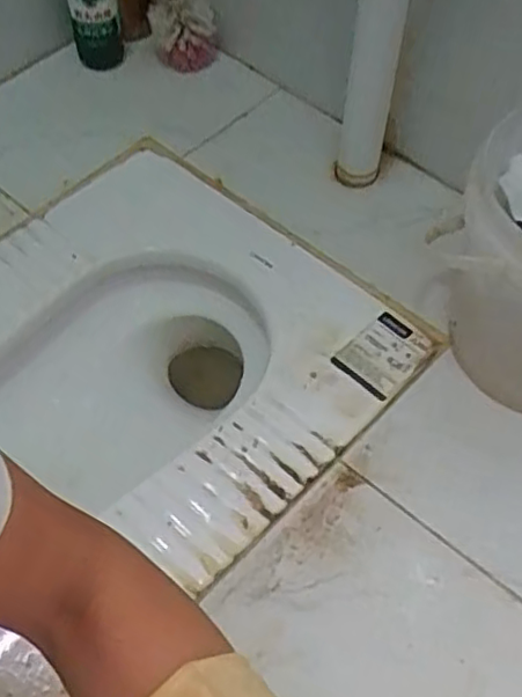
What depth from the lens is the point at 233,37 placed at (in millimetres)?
1223

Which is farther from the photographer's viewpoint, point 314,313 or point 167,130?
point 167,130

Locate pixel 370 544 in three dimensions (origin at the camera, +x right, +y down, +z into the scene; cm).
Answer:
(9.9, 17.7, 65.4)

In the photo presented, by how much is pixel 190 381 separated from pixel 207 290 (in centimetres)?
13.9

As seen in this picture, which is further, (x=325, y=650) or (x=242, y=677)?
(x=325, y=650)

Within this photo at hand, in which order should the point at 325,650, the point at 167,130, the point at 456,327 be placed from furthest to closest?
1. the point at 167,130
2. the point at 456,327
3. the point at 325,650

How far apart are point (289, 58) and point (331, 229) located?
33.2 centimetres

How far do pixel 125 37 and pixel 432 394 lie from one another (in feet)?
2.403

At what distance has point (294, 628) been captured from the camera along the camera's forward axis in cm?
60.9

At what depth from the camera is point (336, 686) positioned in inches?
22.89

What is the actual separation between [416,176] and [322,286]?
0.770 feet

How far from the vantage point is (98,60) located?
1.037 m

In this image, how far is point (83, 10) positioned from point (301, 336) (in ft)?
1.866

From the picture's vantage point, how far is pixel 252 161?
40.30 inches

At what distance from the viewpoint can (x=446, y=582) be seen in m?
0.629

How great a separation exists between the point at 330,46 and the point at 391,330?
1.338 ft

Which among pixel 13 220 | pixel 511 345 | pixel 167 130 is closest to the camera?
pixel 511 345

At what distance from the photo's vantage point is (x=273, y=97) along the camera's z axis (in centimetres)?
111.5

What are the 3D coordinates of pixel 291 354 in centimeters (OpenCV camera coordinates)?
(3.3, 0.7, 80.6)

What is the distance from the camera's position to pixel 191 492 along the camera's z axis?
2.250 ft

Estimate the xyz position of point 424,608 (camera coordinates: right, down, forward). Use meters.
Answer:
(0.138, 0.220, 0.613)

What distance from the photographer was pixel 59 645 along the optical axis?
349 mm

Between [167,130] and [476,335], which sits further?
[167,130]
